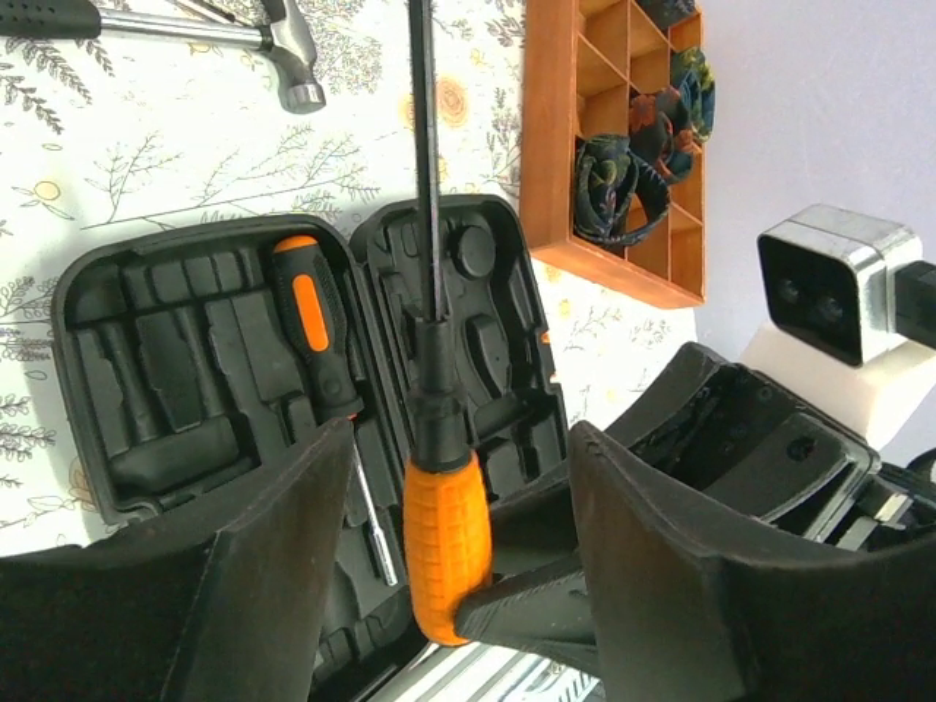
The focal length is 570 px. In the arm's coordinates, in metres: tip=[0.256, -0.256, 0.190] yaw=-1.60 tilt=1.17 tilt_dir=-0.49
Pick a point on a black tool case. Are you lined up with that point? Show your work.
Black tool case: pixel (183, 376)
Spot straight below the gripper: (450, 429)
Offset right in the image ≈ -0.014 m
Offset up in the image ≈ 0.019 m
Image right, in the arm's axes = (cos(yaw), sin(yaw)) = (cos(-1.60), sin(-1.60)) = (-0.029, -1.000)
Image up, in the arm's axes = (-sin(yaw), cos(yaw)) = (1.000, -0.029)
Move = offset right * image right + offset up * image up = -0.014 * (-0.029, -1.000) + 0.019 * (1.000, -0.029) = (0.019, 0.013) m
New position = tip + move = (0.256, -0.256) + (0.019, 0.013) = (0.275, -0.243) m
Length of the move = sqrt(0.019^2 + 0.013^2) = 0.023 m
Lined up (within 0.02 m)? 0.023 >= 0.02, so no
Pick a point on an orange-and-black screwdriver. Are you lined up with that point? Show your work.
Orange-and-black screwdriver: pixel (307, 291)
Spot straight below the gripper: (450, 429)
Offset right in the image ≈ 0.040 m (measured parallel to the ground, though from here the point appears left of the landing spot)
Offset up in the image ≈ 0.063 m
Image right, in the arm's axes = (cos(yaw), sin(yaw)) = (cos(-1.60), sin(-1.60)) = (-0.029, -1.000)
Image up, in the arm's axes = (-sin(yaw), cos(yaw)) = (1.000, -0.029)
Move = offset right * image right + offset up * image up = 0.040 * (-0.029, -1.000) + 0.063 * (1.000, -0.029) = (0.062, -0.042) m
New position = tip + move = (0.256, -0.256) + (0.062, -0.042) = (0.318, -0.298) m
Length of the move = sqrt(0.062^2 + (-0.042)^2) = 0.075 m
Lined up (within 0.02 m)? 0.075 >= 0.02, so no
